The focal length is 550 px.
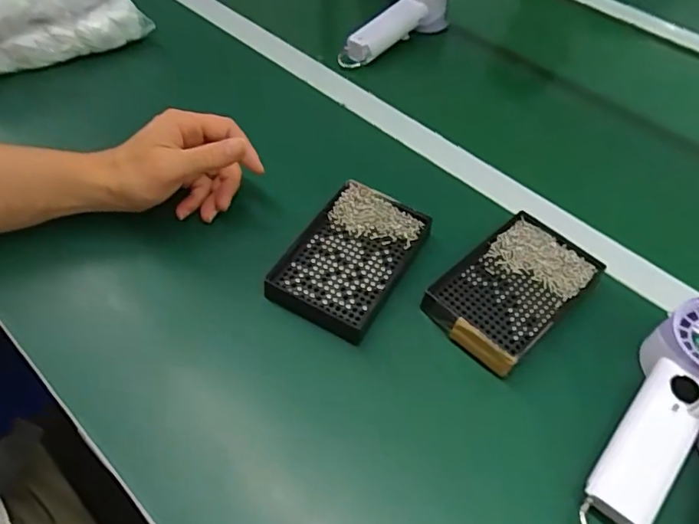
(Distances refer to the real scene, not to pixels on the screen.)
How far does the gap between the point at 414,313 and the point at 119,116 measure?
17.43 inches

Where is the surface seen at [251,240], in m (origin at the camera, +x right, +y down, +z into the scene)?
(-0.089, -0.019, 0.501)

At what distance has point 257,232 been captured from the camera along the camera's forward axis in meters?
0.504

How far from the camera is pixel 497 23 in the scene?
99.8 centimetres

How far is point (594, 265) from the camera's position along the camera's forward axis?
1.550 ft

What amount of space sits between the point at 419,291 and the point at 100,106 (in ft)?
1.498

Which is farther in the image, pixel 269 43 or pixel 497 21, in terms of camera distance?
pixel 497 21

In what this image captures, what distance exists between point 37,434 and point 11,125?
0.338 meters

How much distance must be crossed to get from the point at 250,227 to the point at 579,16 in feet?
2.246

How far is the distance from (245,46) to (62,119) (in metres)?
0.234

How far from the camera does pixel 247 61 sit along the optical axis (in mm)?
703

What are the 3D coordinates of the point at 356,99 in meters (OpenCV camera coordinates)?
(0.008, -0.187, 0.634)

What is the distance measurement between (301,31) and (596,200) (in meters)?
0.622

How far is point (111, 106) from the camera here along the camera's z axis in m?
0.654

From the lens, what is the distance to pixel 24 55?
0.613 m

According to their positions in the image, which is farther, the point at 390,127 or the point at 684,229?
the point at 684,229

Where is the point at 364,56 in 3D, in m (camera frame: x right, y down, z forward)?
(0.019, -0.255, 0.681)

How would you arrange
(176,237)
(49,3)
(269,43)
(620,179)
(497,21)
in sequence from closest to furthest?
(176,237)
(49,3)
(269,43)
(620,179)
(497,21)

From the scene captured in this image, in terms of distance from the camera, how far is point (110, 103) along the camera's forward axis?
653 millimetres

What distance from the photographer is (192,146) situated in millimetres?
458

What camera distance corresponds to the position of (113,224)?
1.622 feet

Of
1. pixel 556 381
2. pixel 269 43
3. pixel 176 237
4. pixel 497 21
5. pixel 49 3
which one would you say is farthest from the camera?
pixel 497 21
